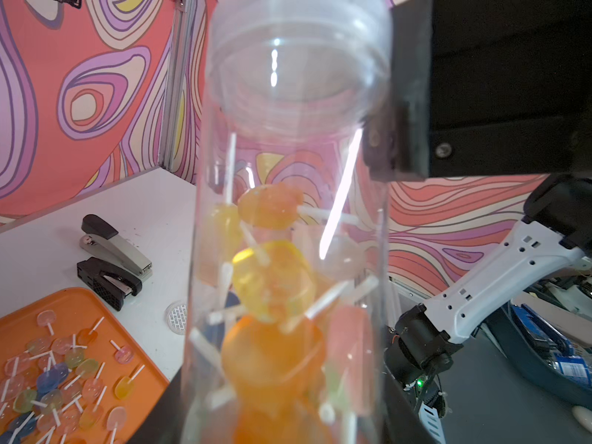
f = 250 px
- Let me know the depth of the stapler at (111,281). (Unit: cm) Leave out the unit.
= 42.1
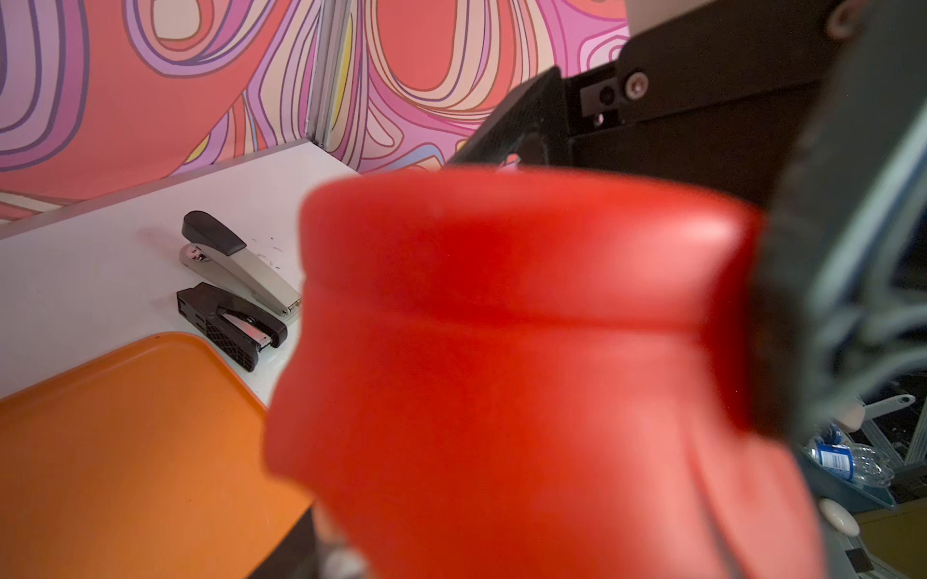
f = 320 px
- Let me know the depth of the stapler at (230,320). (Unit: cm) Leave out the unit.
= 34.3
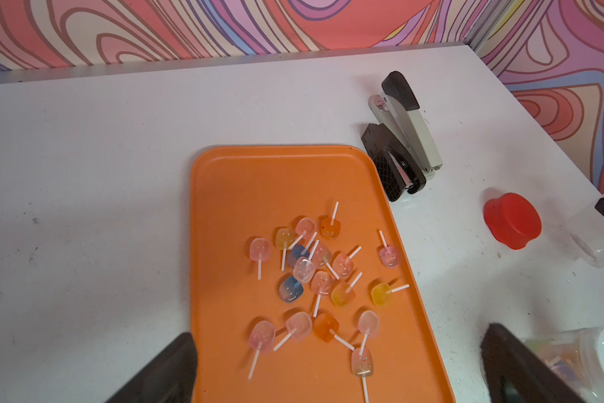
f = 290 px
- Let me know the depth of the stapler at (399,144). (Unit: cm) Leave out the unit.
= 39.9
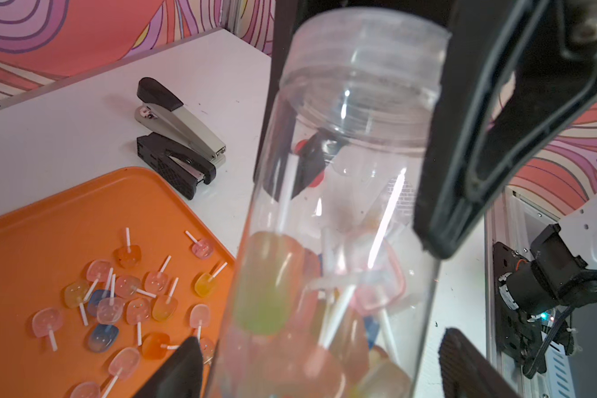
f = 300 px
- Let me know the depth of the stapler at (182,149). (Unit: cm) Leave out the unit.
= 41.4
